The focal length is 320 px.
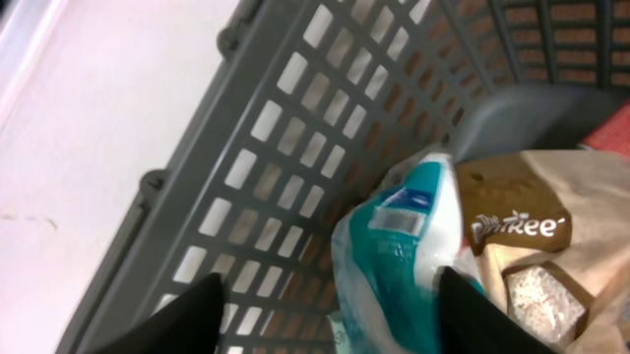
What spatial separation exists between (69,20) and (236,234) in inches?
8.55

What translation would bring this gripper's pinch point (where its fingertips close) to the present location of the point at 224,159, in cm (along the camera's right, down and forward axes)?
(-5.7, -4.5, 10.5)

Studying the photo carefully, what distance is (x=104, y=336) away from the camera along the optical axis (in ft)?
0.618

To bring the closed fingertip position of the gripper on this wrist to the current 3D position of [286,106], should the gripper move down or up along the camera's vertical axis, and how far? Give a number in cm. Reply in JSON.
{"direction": "up", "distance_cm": 8.1}

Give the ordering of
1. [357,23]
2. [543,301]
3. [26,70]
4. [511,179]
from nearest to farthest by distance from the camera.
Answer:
1. [543,301]
2. [511,179]
3. [357,23]
4. [26,70]

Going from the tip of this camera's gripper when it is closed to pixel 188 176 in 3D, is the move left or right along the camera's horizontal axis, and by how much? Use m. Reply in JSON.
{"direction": "left", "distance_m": 0.076}

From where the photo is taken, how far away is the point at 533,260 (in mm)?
159

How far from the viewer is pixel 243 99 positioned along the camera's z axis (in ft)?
0.644

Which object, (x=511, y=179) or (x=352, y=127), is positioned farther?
(x=352, y=127)

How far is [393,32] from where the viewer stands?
0.240m

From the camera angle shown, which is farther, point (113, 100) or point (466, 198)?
point (113, 100)

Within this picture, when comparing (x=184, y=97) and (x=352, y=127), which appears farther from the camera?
(x=184, y=97)

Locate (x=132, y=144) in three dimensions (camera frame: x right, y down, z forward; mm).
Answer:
(-170, -31, 293)

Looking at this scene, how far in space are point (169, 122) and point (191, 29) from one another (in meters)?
0.089

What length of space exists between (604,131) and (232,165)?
229mm

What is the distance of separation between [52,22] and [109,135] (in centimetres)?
9.2

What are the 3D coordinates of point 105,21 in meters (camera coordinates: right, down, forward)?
(-0.175, -0.130, 0.262)

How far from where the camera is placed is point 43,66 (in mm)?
247

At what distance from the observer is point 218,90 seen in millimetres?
190

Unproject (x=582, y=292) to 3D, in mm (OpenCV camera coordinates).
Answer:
(120, 52, 143)

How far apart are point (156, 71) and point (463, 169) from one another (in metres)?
0.272

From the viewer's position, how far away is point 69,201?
27.7 cm

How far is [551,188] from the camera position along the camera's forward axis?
17.2 cm

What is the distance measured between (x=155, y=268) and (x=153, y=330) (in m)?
0.148

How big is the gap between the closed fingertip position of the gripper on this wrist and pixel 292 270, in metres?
0.172

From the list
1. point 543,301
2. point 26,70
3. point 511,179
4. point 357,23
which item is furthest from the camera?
point 26,70

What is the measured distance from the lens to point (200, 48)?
304 mm
